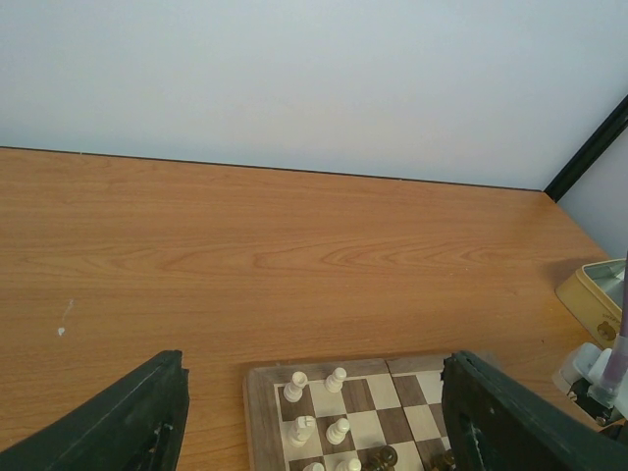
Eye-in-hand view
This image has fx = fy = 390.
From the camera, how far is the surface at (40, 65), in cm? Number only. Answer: 47
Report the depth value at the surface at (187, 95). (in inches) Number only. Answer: 21
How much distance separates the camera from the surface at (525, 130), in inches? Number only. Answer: 29
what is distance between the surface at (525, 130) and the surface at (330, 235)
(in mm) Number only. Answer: 481
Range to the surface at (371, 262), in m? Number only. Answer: 0.53
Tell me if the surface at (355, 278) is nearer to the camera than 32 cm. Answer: No
